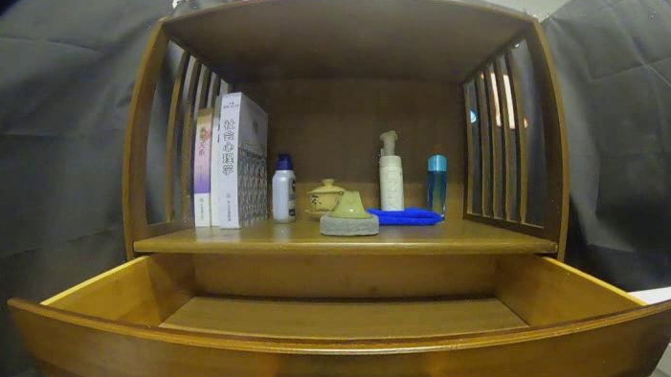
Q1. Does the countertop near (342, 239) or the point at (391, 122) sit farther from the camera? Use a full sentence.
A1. Of the countertop near (342, 239) and the point at (391, 122), the camera is farther from the point at (391, 122).

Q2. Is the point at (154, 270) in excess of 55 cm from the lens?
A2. nope

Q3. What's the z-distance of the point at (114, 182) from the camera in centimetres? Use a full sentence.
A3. The camera's distance to the point at (114, 182) comes out to 84.8 cm.

